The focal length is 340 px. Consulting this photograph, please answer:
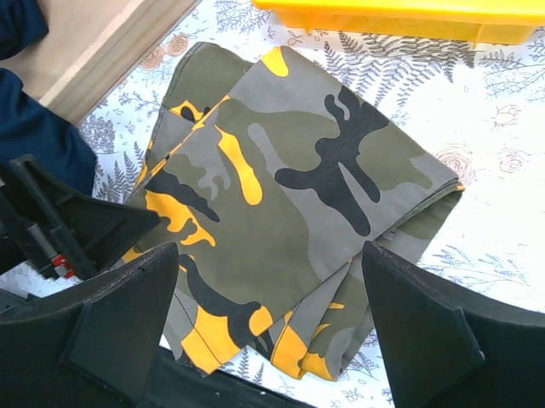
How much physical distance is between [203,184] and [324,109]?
0.437 ft

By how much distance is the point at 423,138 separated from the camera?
0.290m

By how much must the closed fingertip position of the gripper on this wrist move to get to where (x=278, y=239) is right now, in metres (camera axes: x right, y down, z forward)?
(0.006, 0.008, 0.142)

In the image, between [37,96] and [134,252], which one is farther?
[37,96]

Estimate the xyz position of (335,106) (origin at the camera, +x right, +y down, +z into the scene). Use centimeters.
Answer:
(5.3, -8.7, 28.6)

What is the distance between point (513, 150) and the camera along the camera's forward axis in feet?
0.868

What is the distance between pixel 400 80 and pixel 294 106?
10.1 cm

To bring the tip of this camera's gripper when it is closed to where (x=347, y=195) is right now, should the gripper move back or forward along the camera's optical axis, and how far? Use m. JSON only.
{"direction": "forward", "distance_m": 0.119}

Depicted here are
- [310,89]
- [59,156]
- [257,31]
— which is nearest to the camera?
[310,89]

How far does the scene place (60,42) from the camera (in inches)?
18.62

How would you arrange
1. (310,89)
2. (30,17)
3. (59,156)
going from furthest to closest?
(30,17)
(59,156)
(310,89)

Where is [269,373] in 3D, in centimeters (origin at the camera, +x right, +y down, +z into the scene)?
(-0.3, 16.1, 32.2)

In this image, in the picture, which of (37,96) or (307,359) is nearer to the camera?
(307,359)

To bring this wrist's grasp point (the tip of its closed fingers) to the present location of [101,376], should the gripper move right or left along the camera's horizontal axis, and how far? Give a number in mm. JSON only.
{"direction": "left", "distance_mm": 42}

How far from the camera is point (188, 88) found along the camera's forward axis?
1.088 ft

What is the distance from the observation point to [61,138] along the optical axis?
1.391ft

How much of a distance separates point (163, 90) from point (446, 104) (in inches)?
12.15

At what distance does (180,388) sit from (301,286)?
0.627 feet

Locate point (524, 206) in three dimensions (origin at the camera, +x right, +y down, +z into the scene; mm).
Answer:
(197, -1, 258)

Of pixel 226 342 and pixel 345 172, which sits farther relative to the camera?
pixel 226 342

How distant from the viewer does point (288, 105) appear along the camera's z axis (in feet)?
0.984

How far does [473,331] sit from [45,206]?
0.839 ft

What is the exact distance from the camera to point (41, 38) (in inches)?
19.22

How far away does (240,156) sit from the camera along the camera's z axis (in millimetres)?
311

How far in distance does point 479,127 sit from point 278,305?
0.227 meters

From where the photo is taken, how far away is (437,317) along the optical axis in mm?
81

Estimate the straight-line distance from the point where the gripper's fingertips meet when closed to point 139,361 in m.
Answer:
0.067
